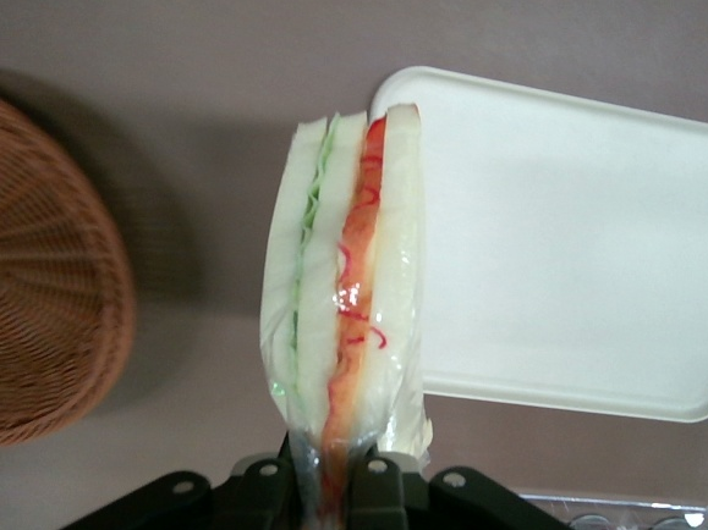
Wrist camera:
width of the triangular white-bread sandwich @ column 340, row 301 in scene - 0.049 metres
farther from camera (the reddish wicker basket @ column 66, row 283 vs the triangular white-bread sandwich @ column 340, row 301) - The reddish wicker basket
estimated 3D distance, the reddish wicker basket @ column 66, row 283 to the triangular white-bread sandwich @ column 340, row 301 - 0.329 metres
